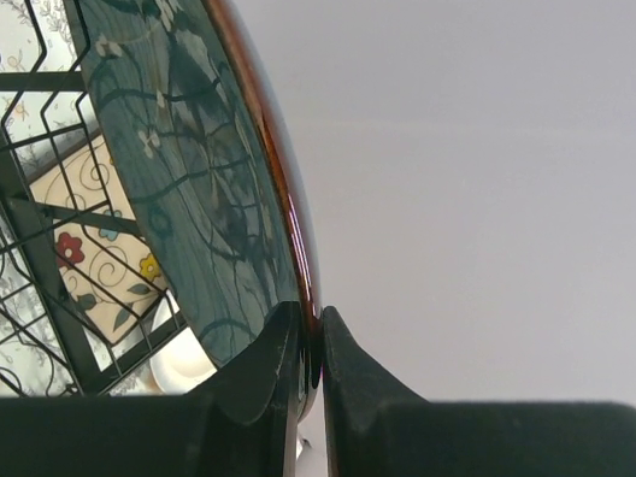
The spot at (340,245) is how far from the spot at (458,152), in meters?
approx. 0.213 meters
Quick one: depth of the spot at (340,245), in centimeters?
approx. 62.8 centimeters
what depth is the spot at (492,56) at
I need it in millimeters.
approx. 401 millimeters
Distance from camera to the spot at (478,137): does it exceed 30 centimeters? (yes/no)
yes
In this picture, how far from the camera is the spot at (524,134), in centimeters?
approx. 42.8 centimeters
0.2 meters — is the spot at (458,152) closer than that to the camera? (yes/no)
no
